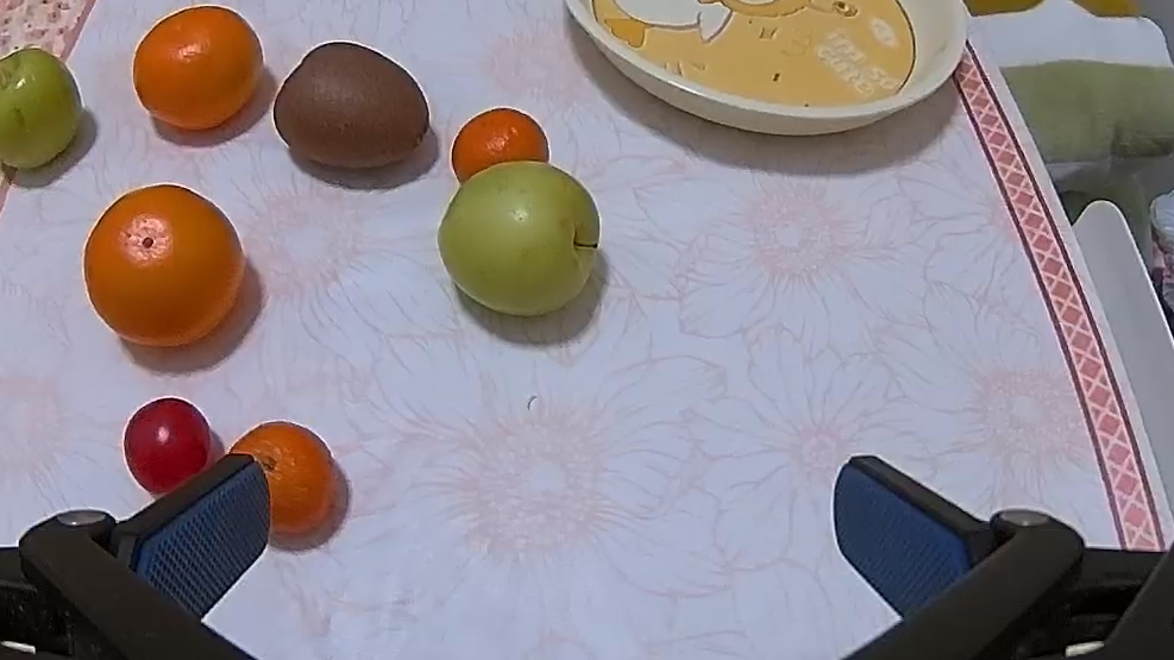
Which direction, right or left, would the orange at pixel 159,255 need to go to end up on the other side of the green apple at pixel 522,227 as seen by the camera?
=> right
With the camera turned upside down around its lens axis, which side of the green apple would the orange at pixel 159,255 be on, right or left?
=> right
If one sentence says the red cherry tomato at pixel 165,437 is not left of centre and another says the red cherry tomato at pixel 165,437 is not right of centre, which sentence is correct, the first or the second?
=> the second
